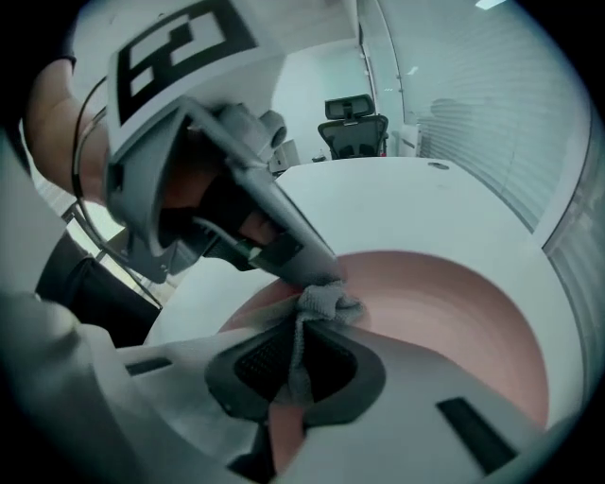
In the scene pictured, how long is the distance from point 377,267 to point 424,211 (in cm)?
16.4

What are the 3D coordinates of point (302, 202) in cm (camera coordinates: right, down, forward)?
(-0.1, -8.9, 28.9)

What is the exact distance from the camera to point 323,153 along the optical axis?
8.695 feet

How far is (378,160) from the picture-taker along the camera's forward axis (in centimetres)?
38.7

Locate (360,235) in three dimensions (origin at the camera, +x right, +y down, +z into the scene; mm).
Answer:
(76, -13, 179)

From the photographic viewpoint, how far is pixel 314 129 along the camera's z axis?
2.372 metres

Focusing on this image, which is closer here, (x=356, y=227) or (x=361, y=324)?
(x=361, y=324)

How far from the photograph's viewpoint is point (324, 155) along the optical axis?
8.755 ft

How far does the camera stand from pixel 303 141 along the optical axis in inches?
102.35

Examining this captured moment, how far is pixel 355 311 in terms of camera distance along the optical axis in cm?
10.4

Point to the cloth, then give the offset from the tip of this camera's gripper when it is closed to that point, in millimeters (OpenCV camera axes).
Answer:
(327,304), offset (24, -13, -14)

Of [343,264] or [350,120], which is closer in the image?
[343,264]

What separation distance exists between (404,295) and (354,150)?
1.300m

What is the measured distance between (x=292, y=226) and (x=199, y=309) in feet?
0.590

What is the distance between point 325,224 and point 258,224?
0.498ft

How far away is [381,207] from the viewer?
0.693 ft

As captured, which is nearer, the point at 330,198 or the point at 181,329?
the point at 181,329

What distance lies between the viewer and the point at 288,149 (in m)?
2.743
